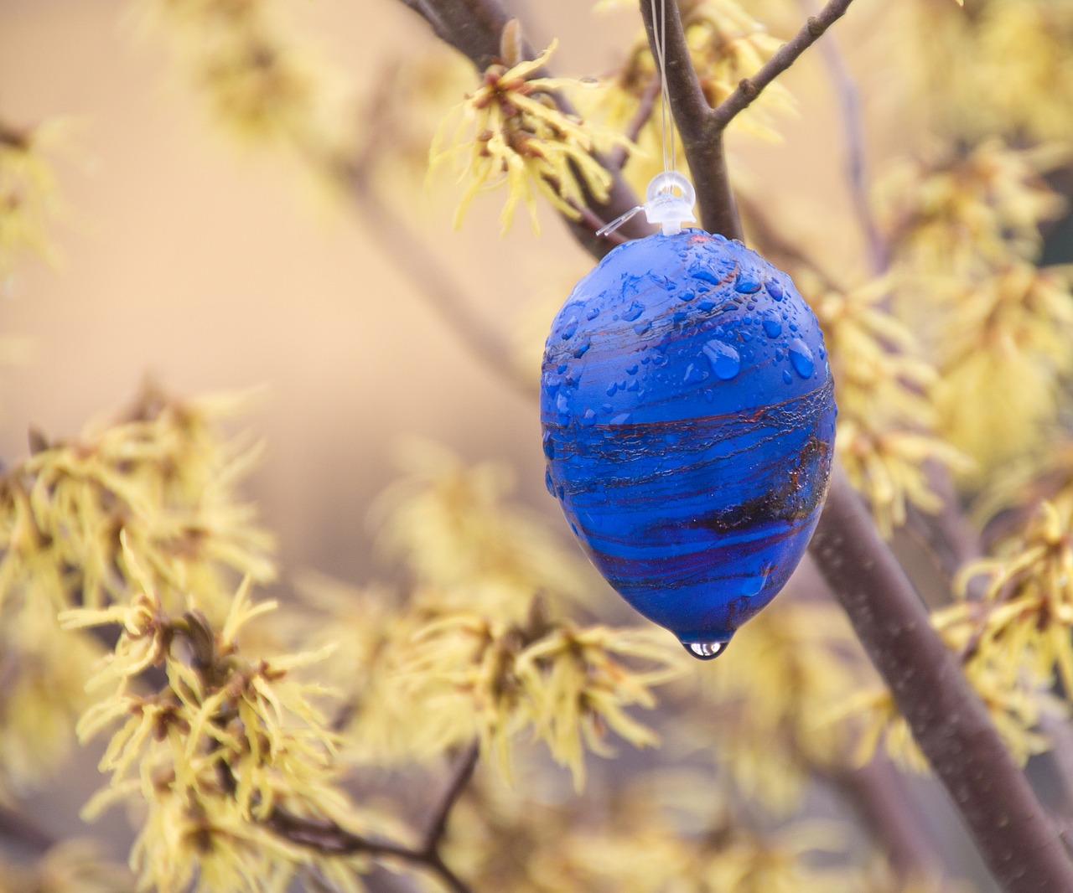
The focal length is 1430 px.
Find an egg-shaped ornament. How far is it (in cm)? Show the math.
Position in the image: (686, 428)
Edge pixels: (666, 175), (708, 655)
Span in pixels = √((708 − 666)² + (655 − 175)²) = 482 px
Actual span ≈ 6.8 cm
Distance from the camera = focal length × actual span / span in pixels = 1430 × 6.8 / 482 = 20.2 cm
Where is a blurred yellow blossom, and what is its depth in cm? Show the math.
Position in the image: (537, 682)
Edge pixels: (401, 675), (681, 673)
Span in pixels = √((681 − 401)² + (675 − 673)²) = 280 px
Actual span ≈ 4.9 cm
Distance from the camera = focal length × actual span / span in pixels = 1430 × 4.9 / 280 = 25.0 cm
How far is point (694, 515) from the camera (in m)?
0.201
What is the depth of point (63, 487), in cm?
25.7
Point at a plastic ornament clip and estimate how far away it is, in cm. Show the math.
Position in the image: (662, 205)
Edge pixels: (598, 234), (694, 190)
Span in pixels = √((694 − 598)² + (234 − 190)²) = 106 px
Actual span ≈ 1.6 cm
Distance from the camera = focal length × actual span / span in pixels = 1430 × 1.6 / 106 = 21.6 cm
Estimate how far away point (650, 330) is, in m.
0.201
